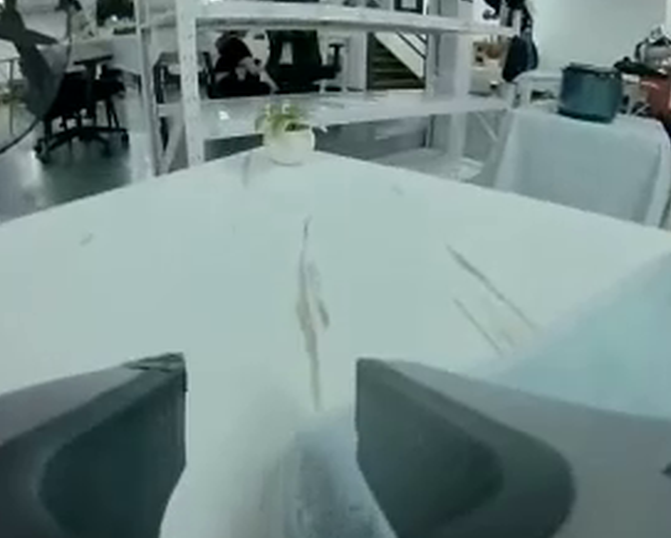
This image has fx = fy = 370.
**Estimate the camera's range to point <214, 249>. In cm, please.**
26.0 centimeters

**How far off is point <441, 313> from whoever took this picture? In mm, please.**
215 millimeters

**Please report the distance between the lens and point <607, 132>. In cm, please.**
121.0 centimeters

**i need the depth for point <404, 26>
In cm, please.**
134.0 centimeters

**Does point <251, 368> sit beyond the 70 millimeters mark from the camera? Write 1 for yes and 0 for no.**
1

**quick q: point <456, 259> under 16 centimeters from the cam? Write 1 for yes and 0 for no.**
0

